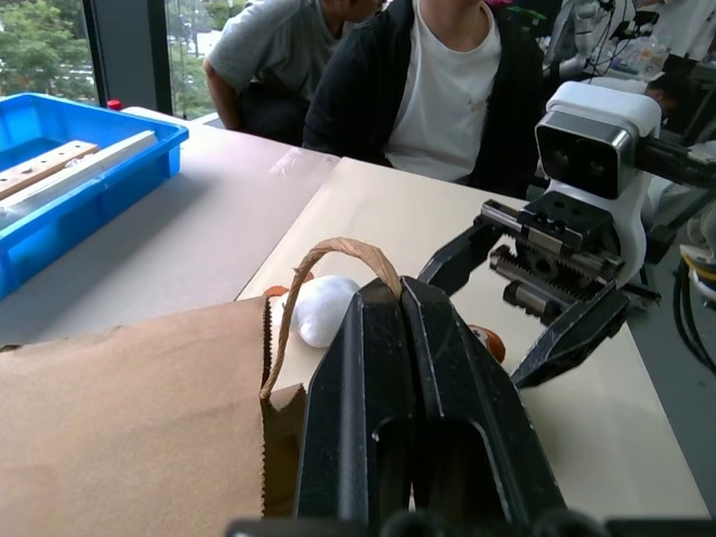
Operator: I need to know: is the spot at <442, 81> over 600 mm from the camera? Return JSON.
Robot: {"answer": true}
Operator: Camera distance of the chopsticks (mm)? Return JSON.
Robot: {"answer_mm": null}
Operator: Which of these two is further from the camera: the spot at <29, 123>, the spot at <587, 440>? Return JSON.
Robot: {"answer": "spot at <29, 123>"}
